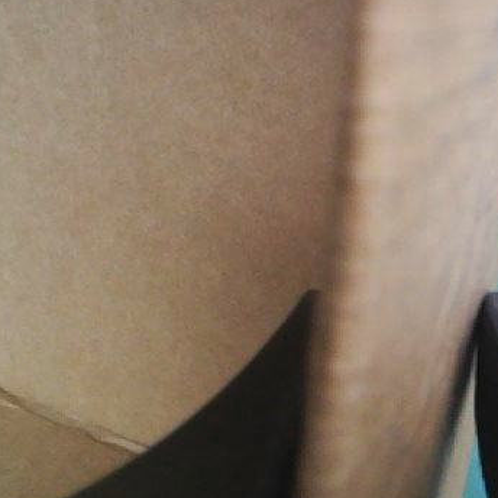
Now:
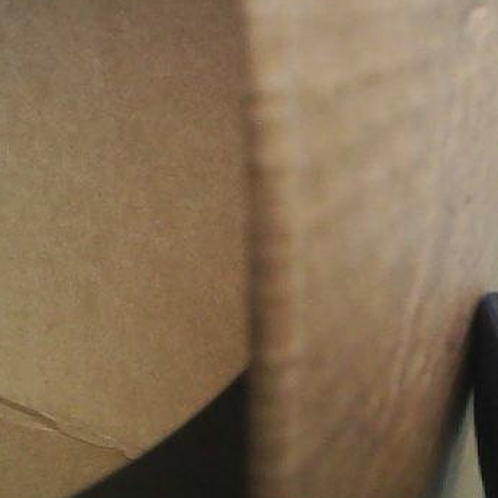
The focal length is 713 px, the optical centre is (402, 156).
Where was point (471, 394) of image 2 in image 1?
moved
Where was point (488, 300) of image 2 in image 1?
on the gripper
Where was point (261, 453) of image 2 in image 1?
on the gripper
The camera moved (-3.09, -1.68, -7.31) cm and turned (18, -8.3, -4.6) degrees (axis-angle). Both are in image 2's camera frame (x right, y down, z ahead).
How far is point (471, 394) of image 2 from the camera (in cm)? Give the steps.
Same point in image 1: it moved, so can't triangulate
Depth ≈ 12.4 cm
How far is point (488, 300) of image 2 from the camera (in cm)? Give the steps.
Same point in image 1: it moves with the camera, so can't triangulate
Depth ≈ 11.5 cm
